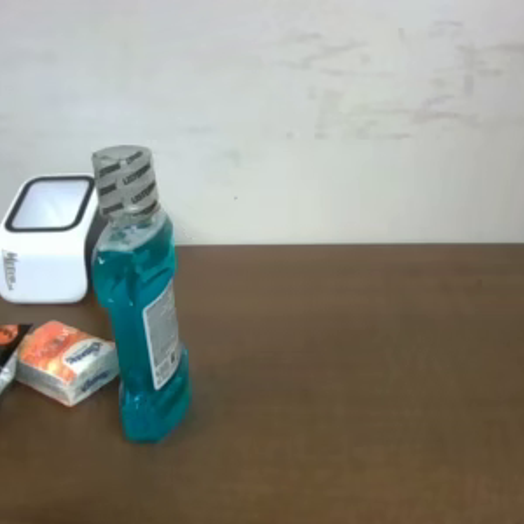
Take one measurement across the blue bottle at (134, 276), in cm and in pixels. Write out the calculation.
True size ≈ 17.6 cm
Endpoints: (120, 148), (154, 441)
Size in pixels = √((154 - 120)² + (441 - 148)²) = 295 px
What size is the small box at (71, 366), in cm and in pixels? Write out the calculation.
True size ≈ 6.8 cm
Endpoints: (22, 347), (109, 381)
Size in pixels = √((109 - 22)² + (381 - 347)²) = 93 px
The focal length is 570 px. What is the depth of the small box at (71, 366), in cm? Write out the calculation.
Distance = focal length × true size / size in pixels = 570 × 6.8 / 93 = 41.7 cm
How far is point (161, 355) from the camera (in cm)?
33.6
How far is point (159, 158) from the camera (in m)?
0.603
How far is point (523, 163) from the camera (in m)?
0.573
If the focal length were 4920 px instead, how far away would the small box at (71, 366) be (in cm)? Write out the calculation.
Distance = focal length × true size / size in pixels = 4920 × 6.8 / 93 = 359.7 cm
